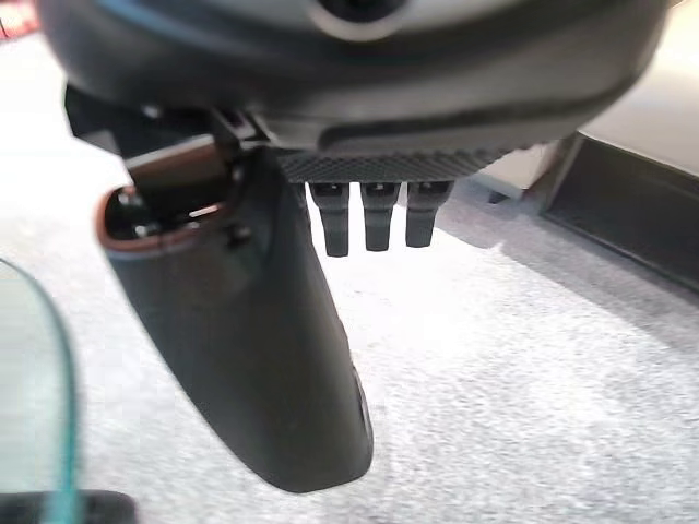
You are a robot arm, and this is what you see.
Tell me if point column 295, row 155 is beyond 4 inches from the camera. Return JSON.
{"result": false}
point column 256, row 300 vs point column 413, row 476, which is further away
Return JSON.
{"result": "point column 413, row 476"}
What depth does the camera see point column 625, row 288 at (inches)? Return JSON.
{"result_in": 22.2}
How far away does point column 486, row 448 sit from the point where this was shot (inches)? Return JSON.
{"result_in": 16.3}
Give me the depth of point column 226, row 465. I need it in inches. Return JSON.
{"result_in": 17.6}
